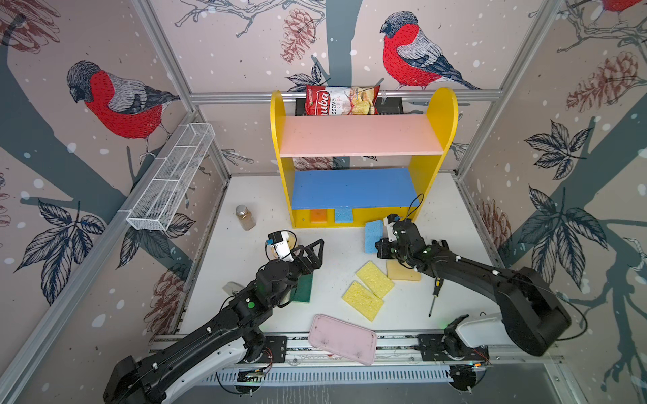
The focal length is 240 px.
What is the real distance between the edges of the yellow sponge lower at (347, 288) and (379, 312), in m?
0.129
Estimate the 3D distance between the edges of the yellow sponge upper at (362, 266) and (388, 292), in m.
0.123
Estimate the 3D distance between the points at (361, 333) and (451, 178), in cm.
85.7
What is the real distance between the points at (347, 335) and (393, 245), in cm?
31.1
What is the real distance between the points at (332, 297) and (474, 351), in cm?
45.8
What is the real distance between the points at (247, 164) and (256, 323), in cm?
84.0
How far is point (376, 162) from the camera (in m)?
1.237
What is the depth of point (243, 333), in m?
0.545
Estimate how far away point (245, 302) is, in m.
0.566
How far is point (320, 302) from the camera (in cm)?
83.7
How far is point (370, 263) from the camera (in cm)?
91.6
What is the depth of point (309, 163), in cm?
123.8
